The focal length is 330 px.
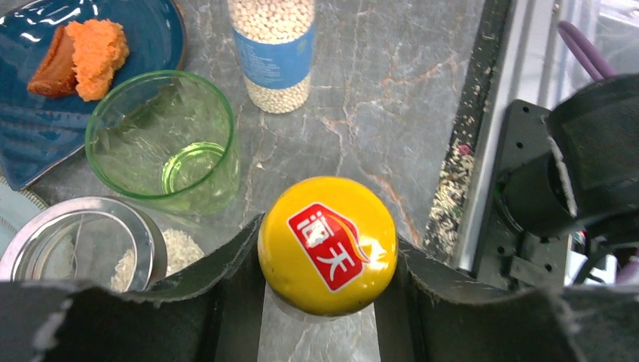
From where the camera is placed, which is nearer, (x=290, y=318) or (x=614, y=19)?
(x=290, y=318)

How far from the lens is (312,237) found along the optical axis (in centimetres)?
8.8

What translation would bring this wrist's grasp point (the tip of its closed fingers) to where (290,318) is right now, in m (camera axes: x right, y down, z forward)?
(-0.023, 0.084, 0.095)

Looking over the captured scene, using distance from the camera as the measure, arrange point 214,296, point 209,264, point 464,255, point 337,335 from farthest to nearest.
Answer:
point 464,255 → point 337,335 → point 209,264 → point 214,296

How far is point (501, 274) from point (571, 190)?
0.343 feet

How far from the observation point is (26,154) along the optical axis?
24.4 centimetres

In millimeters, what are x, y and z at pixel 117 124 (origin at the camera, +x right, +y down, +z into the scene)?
(-127, -35, 198)

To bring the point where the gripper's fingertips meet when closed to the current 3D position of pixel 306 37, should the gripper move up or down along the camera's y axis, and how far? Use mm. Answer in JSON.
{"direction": "up", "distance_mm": 118}

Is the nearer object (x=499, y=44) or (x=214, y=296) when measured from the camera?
(x=214, y=296)

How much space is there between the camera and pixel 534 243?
263mm

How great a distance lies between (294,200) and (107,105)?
15.9cm

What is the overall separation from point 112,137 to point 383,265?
18.7cm

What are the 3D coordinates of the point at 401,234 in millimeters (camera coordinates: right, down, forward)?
(64, 45, 271)

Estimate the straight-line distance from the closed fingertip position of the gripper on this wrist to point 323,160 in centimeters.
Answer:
14.2

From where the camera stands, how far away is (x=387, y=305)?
4.19 inches

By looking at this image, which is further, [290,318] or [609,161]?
[290,318]

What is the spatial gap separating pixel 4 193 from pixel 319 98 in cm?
25.6

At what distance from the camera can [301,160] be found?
28.5 cm

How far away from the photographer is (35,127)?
25.7 cm

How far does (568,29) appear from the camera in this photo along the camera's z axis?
27.3cm

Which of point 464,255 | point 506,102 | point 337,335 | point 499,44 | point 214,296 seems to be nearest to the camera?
point 214,296

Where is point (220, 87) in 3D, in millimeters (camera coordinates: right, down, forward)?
(-97, -88, 302)

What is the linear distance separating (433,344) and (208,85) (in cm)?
18.6

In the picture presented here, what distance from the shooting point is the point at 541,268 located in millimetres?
258

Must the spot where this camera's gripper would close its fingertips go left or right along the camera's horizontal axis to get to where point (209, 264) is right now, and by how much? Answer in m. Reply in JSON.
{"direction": "left", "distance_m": 0.030}

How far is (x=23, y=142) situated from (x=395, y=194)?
29.7 centimetres

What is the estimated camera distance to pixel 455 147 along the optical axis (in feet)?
1.019
